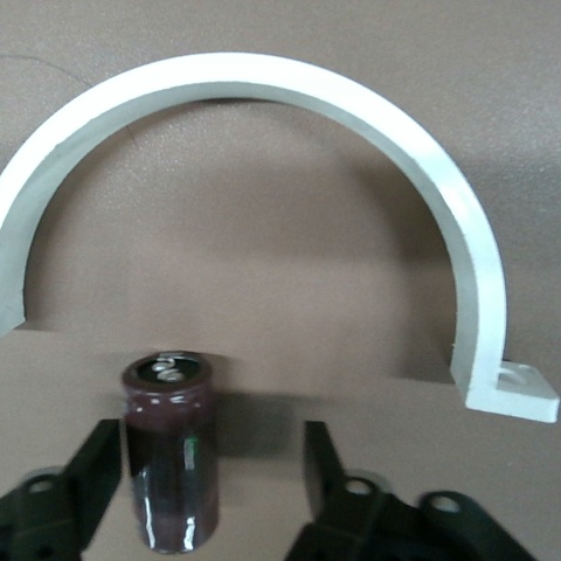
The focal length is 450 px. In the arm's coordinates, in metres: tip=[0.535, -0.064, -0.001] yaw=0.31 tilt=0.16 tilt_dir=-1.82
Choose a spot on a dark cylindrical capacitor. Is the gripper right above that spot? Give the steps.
Dark cylindrical capacitor: at (170, 417)
Going straight down, the gripper lands at: (211, 456)
Offset right in the picture ≈ -0.008 m
Offset up in the picture ≈ 0.029 m
Picture right, in the arm's axes = (cos(yaw), sin(yaw)) = (cos(0.31), sin(0.31)) = (0.952, 0.305)
Picture up, in the arm's axes = (-sin(yaw), cos(yaw)) = (-0.305, 0.952)
Move = offset right * picture right + offset up * picture up = -0.008 * (0.952, 0.305) + 0.029 * (-0.305, 0.952) = (-0.016, 0.025) m
New position = tip + move = (0.535, -0.064) + (-0.016, 0.025) = (0.519, -0.039) m
Length of the move = sqrt((-0.016)^2 + 0.025^2) = 0.030 m
Lined up (within 0.02 m)? 0.030 >= 0.02, so no
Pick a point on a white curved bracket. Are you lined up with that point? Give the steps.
White curved bracket: at (497, 386)
Going straight down, the gripper lands at: (211, 456)
Offset right in the picture ≈ 0.087 m
Offset up in the picture ≈ 0.037 m
Picture right, in the arm's axes = (cos(yaw), sin(yaw)) = (cos(0.31), sin(0.31)) = (0.952, 0.305)
Picture up, in the arm's axes = (-sin(yaw), cos(yaw)) = (-0.305, 0.952)
Move = offset right * picture right + offset up * picture up = 0.087 * (0.952, 0.305) + 0.037 * (-0.305, 0.952) = (0.072, 0.062) m
New position = tip + move = (0.535, -0.064) + (0.072, 0.062) = (0.607, -0.002) m
Length of the move = sqrt(0.072^2 + 0.062^2) = 0.095 m
Lined up (within 0.02 m)? 0.095 >= 0.02, so no
